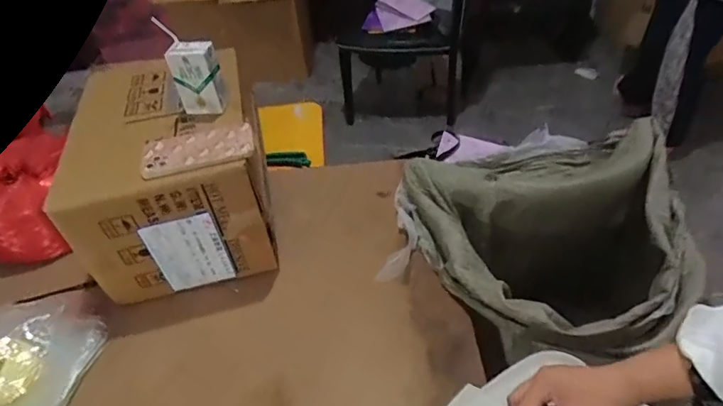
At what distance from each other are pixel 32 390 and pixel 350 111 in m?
1.55

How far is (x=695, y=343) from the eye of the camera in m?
0.40

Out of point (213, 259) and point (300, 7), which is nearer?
point (213, 259)

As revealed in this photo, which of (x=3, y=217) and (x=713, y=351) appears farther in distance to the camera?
(x=3, y=217)

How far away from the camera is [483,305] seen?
2.315 feet

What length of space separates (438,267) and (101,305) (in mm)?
555

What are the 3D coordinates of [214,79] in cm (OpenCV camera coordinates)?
(-22.3, -18.7, 73.5)

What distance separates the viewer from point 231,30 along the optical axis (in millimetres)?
2036

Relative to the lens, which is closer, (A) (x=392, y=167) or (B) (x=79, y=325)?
(B) (x=79, y=325)

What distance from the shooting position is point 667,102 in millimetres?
1547

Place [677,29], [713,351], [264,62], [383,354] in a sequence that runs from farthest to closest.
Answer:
1. [264,62]
2. [677,29]
3. [383,354]
4. [713,351]

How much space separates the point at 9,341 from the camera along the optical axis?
2.281 feet

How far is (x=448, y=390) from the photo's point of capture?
65.9 centimetres

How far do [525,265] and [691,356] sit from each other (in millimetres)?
464

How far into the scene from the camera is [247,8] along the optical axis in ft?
6.44

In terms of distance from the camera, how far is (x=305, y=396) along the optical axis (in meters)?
0.70

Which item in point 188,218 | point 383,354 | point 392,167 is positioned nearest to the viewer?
point 188,218

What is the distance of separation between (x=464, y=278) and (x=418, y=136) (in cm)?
119.8

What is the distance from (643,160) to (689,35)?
837 mm

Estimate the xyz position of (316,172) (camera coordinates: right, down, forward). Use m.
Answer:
(-0.095, -0.065, 1.014)

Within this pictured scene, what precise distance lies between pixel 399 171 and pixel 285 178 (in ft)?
0.82

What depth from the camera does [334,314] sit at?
0.84m

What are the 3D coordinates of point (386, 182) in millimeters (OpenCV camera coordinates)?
(49, -40, 945)
